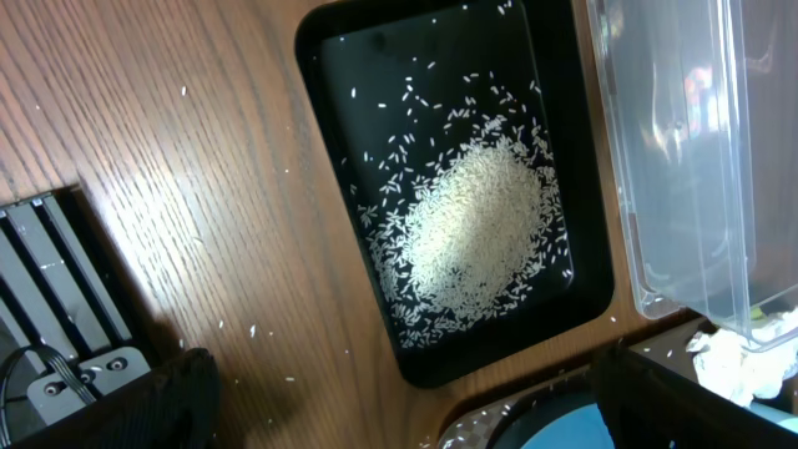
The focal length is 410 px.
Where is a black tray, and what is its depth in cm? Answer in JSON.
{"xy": [475, 41], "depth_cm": 29.8}
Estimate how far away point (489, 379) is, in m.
0.365
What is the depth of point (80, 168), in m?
0.258
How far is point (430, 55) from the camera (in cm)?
29.2
